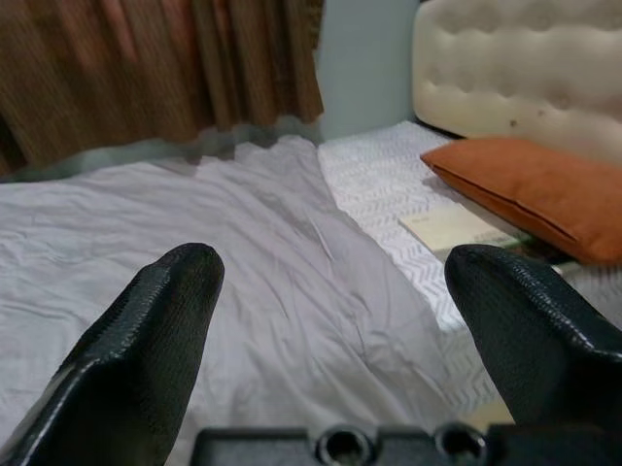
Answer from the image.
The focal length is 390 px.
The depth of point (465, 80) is 1067 mm.
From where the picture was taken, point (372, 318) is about 551 mm away.
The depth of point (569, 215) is 592 mm.
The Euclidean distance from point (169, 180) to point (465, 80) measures 872 mm.
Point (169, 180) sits 1115 mm from the camera.
